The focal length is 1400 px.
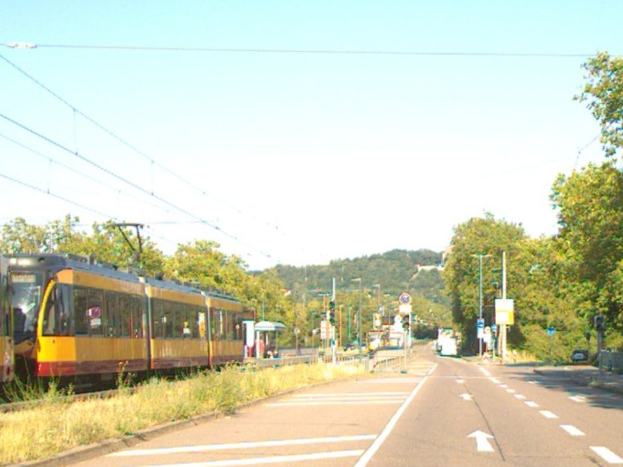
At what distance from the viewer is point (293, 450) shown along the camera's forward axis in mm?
20148

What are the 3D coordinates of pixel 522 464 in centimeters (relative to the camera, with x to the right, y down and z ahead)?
(278, 293, 1833)

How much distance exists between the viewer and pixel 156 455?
1926 centimetres

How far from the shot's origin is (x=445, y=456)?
1967 centimetres

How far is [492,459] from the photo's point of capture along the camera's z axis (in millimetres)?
19049

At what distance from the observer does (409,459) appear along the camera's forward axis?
18.8m

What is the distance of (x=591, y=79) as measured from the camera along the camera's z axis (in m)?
57.6

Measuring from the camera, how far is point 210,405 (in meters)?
28.2

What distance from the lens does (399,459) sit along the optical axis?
18.7m

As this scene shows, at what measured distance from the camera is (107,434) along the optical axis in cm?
1978
